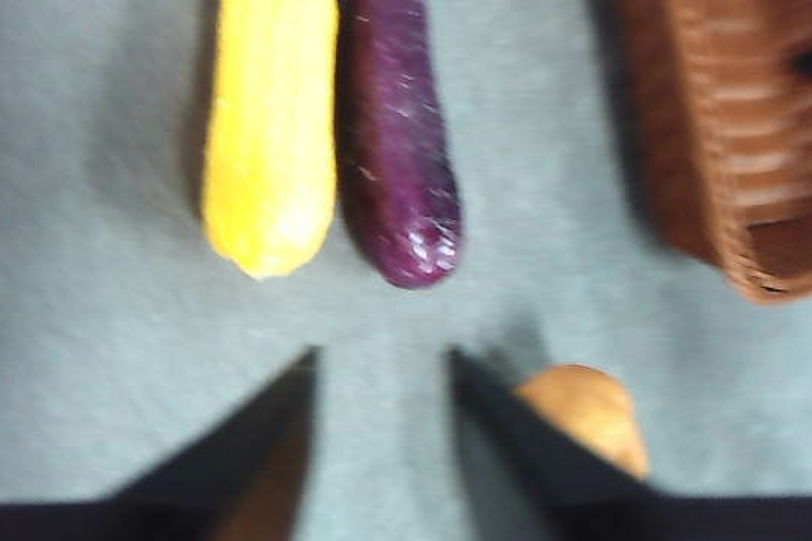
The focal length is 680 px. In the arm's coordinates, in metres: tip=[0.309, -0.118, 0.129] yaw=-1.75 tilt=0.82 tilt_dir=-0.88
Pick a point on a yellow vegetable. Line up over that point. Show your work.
Yellow vegetable: pixel (270, 86)
Where the gripper would land: (190, 380)
Gap right in the image ~ 0.006 m
Gap up in the image ~ 0.090 m
Image right, in the arm's axes = (cos(yaw), sin(yaw)) = (cos(-1.75), sin(-1.75)) = (-0.178, -0.984)
Image up, in the arm's axes = (-sin(yaw), cos(yaw)) = (0.984, -0.178)
Move = gap right * image right + gap up * image up = 0.006 * (-0.178, -0.984) + 0.090 * (0.984, -0.178) = (0.087, -0.022) m
Goal = tip + move = (0.309, -0.118) + (0.087, -0.022) = (0.396, -0.140) m
Length of the move = sqrt(0.087**2 + (-0.022)**2) = 0.090 m
Already lined up (within 0.02 m)? 0.090 >= 0.02, so no
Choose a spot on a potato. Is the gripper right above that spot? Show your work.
Potato: pixel (586, 415)
Where the gripper would land: (190, 380)
Gap right in the image ~ 0.135 m
Gap up in the image ~ -0.012 m
Image right, in the arm's axes = (cos(yaw), sin(yaw)) = (cos(-1.75), sin(-1.75)) = (-0.178, -0.984)
Image up, in the arm's axes = (-sin(yaw), cos(yaw)) = (0.984, -0.178)
Move = gap right * image right + gap up * image up = 0.135 * (-0.178, -0.984) + (-0.012) * (0.984, -0.178) = (-0.036, -0.131) m
Goal = tip + move = (0.309, -0.118) + (-0.036, -0.131) = (0.273, -0.249) m
Length of the move = sqrt((-0.036)**2 + (-0.131)**2) = 0.136 m
Lined up (within 0.02 m)? 0.136 >= 0.02, so no
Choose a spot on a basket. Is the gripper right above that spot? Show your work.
Basket: pixel (734, 65)
Where the gripper would land: (190, 380)
Gap right in the image ~ 0.332 m
Gap up in the image ~ 0.196 m
Image right, in the arm's axes = (cos(yaw), sin(yaw)) = (cos(-1.75), sin(-1.75)) = (-0.178, -0.984)
Image up, in the arm's axes = (-sin(yaw), cos(yaw)) = (0.984, -0.178)
Move = gap right * image right + gap up * image up = 0.332 * (-0.178, -0.984) + 0.196 * (0.984, -0.178) = (0.134, -0.362) m
Goal = tip + move = (0.309, -0.118) + (0.134, -0.362) = (0.443, -0.480) m
Length of the move = sqrt(0.134**2 + (-0.362)**2) = 0.386 m
Lined up (within 0.02 m)? 0.386 >= 0.02, so no
